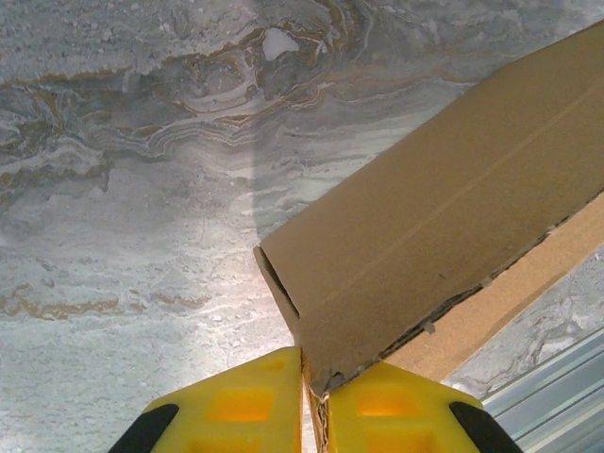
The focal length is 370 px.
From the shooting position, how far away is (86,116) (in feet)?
0.683

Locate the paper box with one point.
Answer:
[444, 236]

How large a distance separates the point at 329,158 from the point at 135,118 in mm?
118

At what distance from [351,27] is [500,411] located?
30.1cm

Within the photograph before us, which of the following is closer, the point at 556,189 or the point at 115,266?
the point at 556,189

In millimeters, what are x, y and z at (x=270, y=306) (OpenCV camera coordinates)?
(-24, 52, 242)

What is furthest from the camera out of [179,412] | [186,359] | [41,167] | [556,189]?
[186,359]

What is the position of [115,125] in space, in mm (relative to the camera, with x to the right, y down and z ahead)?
(-110, -59, 212)

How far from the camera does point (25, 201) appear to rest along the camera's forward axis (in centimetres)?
20.7

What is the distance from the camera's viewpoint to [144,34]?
209mm

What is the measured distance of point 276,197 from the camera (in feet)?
0.771

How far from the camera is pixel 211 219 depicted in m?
0.228

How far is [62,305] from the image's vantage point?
217 millimetres

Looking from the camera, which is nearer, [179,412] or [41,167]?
[179,412]

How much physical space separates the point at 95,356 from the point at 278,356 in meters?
0.193

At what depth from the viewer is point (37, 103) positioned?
0.202 meters

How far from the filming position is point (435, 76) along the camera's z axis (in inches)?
9.72
